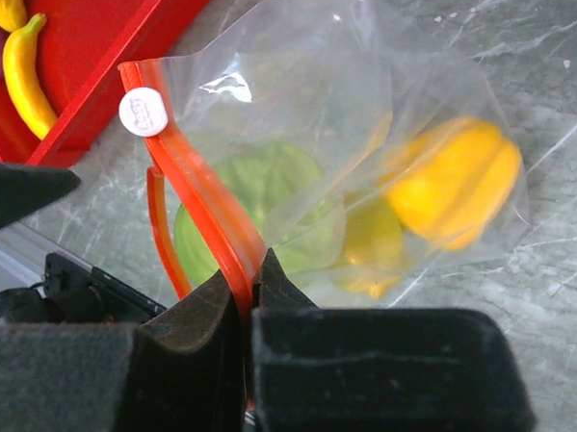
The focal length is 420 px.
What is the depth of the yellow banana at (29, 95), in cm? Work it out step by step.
True span ≈ 12.8 cm
Opposite edges: (22, 27), (34, 133)
Apparent span = √((34 − 22)² + (133 − 27)²) = 107 px
Distance = focal length × true span ÷ apparent span = 420 × 12.8 ÷ 107 = 50.2 cm
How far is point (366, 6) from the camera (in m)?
0.336
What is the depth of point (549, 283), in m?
0.308
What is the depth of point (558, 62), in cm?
28.5
